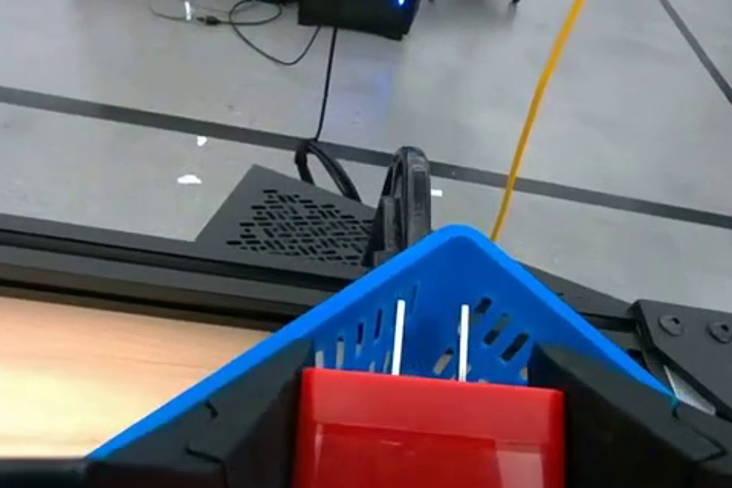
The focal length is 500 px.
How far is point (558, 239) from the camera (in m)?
1.447
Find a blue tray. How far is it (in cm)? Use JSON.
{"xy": [468, 286], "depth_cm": 13.6}
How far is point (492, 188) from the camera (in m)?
1.496
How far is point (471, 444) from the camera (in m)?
0.078
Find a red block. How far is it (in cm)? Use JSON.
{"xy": [430, 455], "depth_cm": 7.7}
